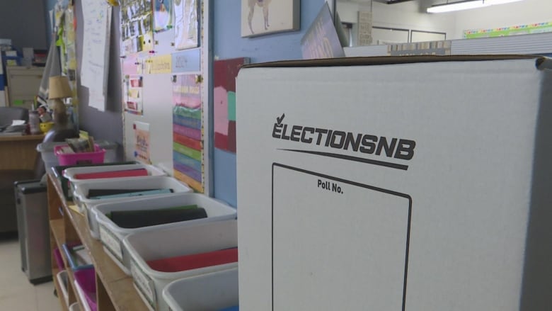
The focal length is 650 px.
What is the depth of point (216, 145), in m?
1.826
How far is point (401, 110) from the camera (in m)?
0.869
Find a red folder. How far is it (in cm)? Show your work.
Pixel: (194, 261)
Opposite edges: (149, 266), (237, 255)
Size in the image = sqrt((237 - 149)^2 + (266 - 255)^2) = 89 px
Real size: about 20.8 cm
Depth = focal length * real size / size in the image = 650 * 20.8 / 89 = 151.9 cm
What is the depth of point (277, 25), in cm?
151.3
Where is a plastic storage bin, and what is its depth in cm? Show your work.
Pixel: (153, 203)
Opposite edges: (100, 233), (231, 206)
Size in the image = sqrt((231 - 100)^2 + (233 - 206)^2) = 134 px
Real size: about 36.3 cm
Depth = focal length * real size / size in the image = 650 * 36.3 / 134 = 176.1 cm
